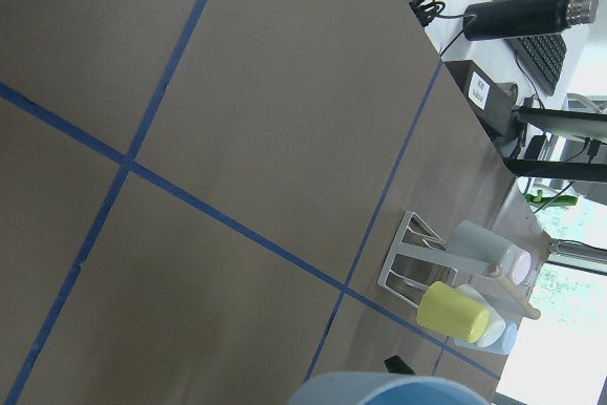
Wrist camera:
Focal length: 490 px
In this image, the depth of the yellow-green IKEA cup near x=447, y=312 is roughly 70.9 centimetres.
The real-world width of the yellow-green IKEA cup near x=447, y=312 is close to 6.5 centimetres.
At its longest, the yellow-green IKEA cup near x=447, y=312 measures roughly 9.6 centimetres.
